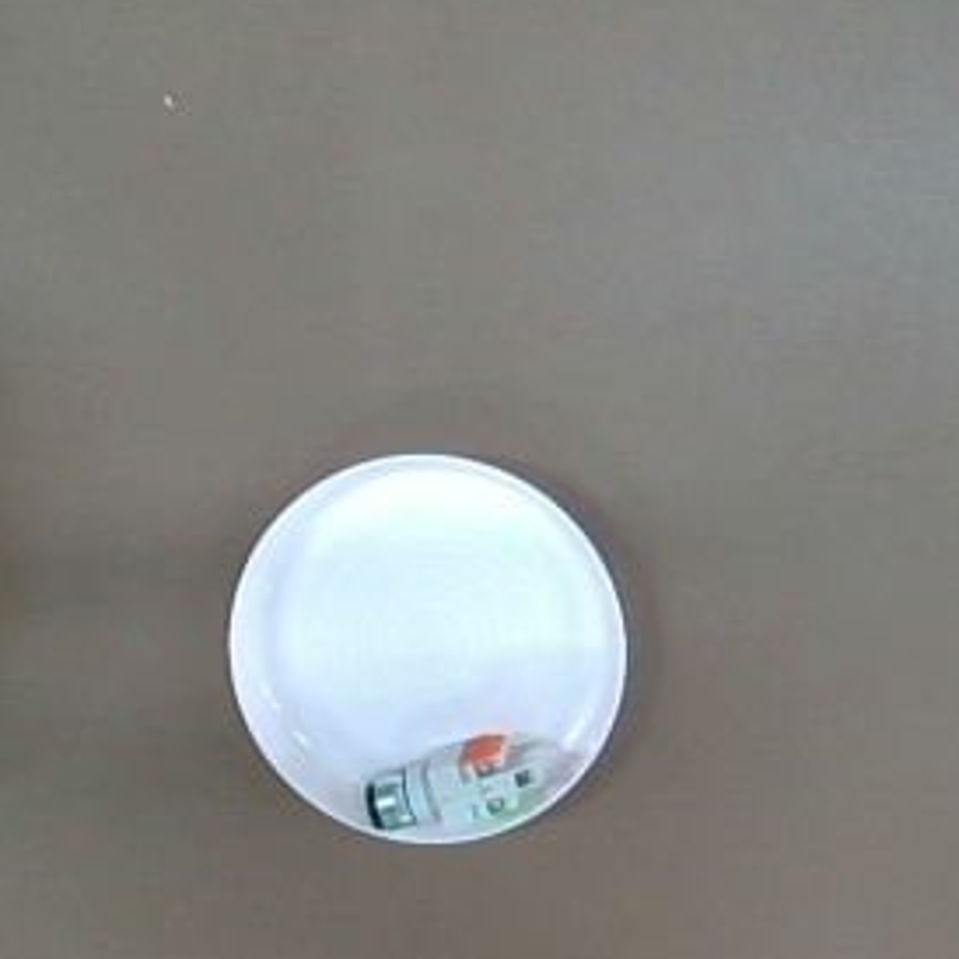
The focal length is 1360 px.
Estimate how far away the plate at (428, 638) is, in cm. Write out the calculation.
Real span ~ 18.3 cm
Edge pixels: (229, 649), (624, 649)
Span in the image = 624 - 229 = 395 px
Depth = focal length * real span / span in the image = 1360 * 18.3 / 395 = 63.0 cm
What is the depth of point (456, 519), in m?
0.626
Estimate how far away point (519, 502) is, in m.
0.618
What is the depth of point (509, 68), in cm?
60.3
